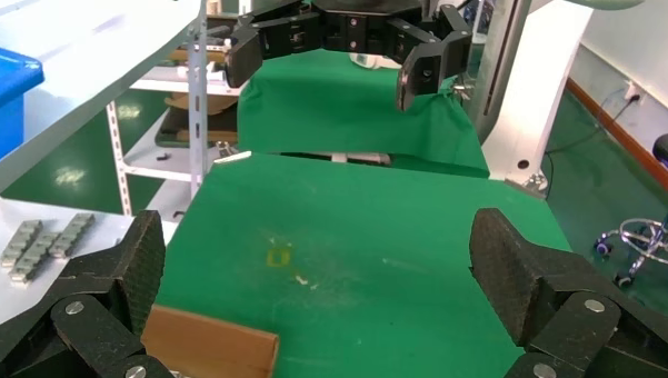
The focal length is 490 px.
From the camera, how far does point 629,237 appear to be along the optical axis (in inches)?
86.33

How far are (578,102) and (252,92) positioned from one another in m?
3.094

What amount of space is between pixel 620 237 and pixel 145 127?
2.437 m

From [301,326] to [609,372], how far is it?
1.659 ft

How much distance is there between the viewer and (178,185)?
2.028m

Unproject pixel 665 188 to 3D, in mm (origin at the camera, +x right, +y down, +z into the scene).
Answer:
(1748, -2, 2757)

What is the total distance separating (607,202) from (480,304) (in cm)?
223.6

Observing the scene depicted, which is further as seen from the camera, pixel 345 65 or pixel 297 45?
pixel 345 65

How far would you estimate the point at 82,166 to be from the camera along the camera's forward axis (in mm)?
2211

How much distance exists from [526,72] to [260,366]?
1.629 m

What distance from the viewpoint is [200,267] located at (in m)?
0.648

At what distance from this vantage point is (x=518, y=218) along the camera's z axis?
2.761 feet

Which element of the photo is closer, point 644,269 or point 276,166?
point 276,166

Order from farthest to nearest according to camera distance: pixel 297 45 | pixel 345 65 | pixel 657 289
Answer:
1. pixel 657 289
2. pixel 345 65
3. pixel 297 45

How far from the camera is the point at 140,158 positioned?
64.96 inches

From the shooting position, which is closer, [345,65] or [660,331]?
[660,331]

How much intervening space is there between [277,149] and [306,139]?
0.307 feet

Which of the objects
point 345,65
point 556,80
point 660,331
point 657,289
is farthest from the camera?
point 657,289

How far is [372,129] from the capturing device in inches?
55.86

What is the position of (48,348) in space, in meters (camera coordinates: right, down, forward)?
(-0.059, 0.033, 0.094)

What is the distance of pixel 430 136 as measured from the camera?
1408mm

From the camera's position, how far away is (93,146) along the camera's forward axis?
2372 mm

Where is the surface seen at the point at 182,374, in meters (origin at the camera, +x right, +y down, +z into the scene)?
(-0.164, 0.200, 0.505)
